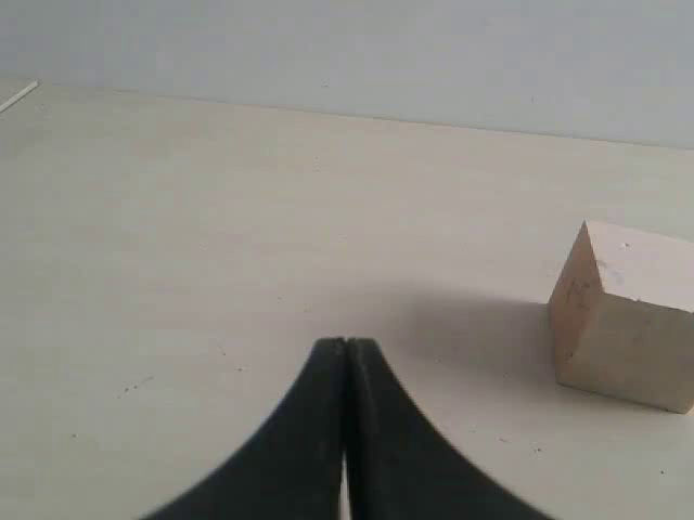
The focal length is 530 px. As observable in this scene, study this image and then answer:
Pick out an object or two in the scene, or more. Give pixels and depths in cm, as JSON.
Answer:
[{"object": "large cube", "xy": [629, 317], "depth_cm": 30.8}]

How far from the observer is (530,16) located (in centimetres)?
59.2

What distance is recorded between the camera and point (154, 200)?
47.9 cm

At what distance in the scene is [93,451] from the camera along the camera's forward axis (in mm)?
281

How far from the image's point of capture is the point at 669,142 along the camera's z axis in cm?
67.8

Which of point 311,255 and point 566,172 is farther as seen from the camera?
point 566,172

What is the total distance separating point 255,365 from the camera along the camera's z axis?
337mm

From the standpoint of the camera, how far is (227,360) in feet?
1.112

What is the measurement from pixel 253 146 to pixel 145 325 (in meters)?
0.278

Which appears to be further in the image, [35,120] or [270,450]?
[35,120]

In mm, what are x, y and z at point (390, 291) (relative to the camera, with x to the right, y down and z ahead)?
(35, 43, 409)

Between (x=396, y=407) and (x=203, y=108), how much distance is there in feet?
2.036

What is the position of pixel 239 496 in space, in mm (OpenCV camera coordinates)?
(-12, 30, 61)

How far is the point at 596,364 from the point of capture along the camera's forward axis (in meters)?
0.334

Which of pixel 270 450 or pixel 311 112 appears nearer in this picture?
pixel 270 450

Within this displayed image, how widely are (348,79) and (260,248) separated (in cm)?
29.5

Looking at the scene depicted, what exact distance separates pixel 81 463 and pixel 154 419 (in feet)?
0.130

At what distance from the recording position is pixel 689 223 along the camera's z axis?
54.0 centimetres
